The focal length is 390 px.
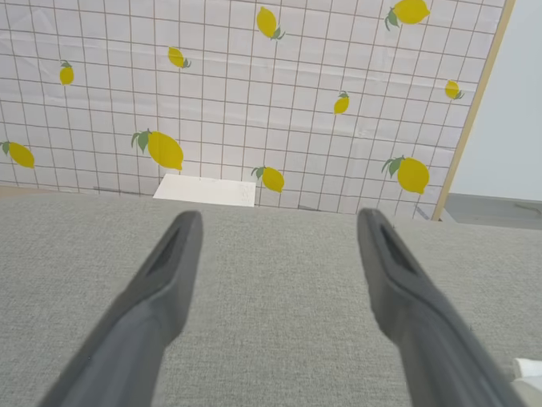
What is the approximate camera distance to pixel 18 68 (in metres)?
0.81

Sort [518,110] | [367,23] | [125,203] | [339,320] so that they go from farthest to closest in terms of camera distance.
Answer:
[518,110]
[367,23]
[125,203]
[339,320]

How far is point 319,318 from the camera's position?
29.4cm

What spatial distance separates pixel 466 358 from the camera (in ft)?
0.23

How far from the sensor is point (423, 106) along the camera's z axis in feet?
2.85

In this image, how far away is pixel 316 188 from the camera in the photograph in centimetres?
97.0

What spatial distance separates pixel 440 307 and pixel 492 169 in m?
1.25

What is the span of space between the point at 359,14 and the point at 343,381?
2.406 ft

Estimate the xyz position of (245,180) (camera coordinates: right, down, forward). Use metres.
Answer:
(-0.063, -0.057, 0.957)

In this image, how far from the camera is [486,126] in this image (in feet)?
3.57

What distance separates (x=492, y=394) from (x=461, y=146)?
961 mm

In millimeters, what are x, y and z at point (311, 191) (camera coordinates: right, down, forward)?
(101, -30, 975)

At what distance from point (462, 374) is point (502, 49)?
45.18 inches

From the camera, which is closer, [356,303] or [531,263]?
[356,303]

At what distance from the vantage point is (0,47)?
78.9cm

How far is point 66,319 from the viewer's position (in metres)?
0.28

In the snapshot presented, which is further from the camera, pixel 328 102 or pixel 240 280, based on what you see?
pixel 328 102

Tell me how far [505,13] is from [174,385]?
0.91 m

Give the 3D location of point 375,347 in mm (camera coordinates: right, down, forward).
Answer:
(72, 99, 273)

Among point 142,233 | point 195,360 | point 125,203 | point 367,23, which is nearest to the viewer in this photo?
point 195,360

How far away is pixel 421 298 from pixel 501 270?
0.34 meters

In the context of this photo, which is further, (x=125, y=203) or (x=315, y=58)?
(x=315, y=58)

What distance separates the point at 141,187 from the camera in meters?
0.96
